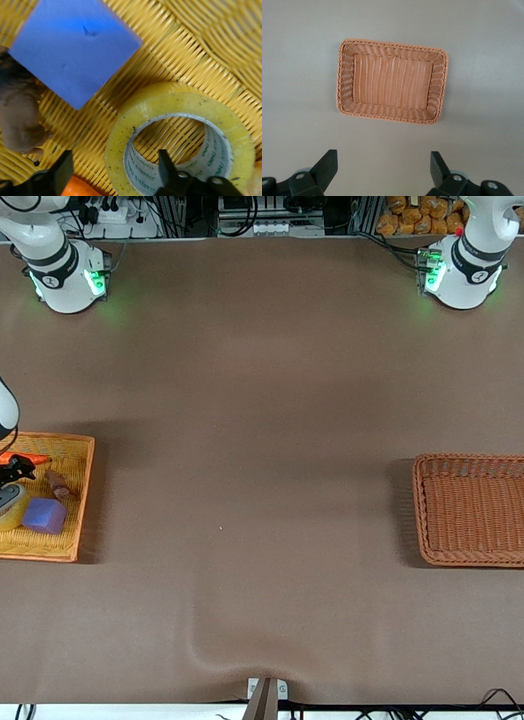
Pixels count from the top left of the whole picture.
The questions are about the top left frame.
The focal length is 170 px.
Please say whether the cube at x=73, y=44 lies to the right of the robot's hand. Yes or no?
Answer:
no
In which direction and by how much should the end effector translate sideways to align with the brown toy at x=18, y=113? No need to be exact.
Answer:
left by 0.07 m
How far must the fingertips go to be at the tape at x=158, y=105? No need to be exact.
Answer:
0.08 m
